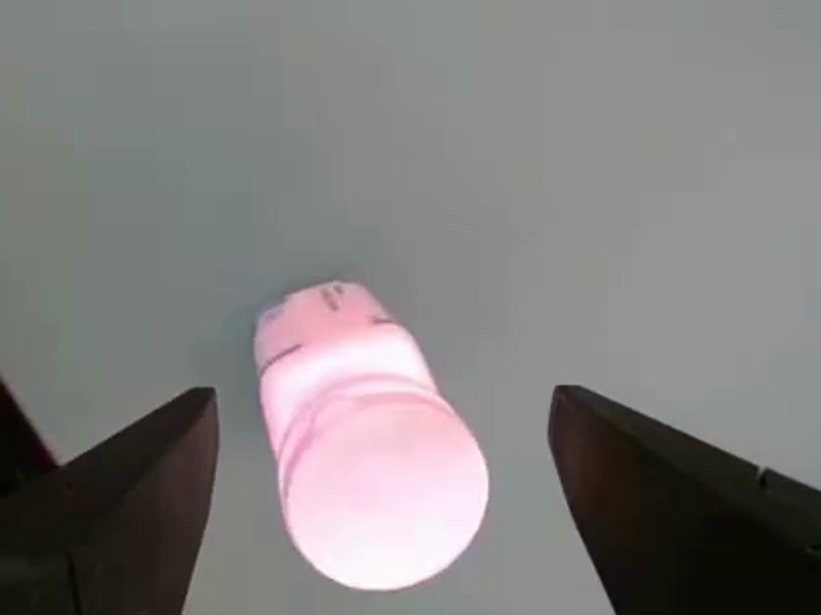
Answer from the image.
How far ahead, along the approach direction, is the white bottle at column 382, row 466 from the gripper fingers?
1.2 cm.

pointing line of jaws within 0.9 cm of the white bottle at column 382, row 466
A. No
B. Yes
A.

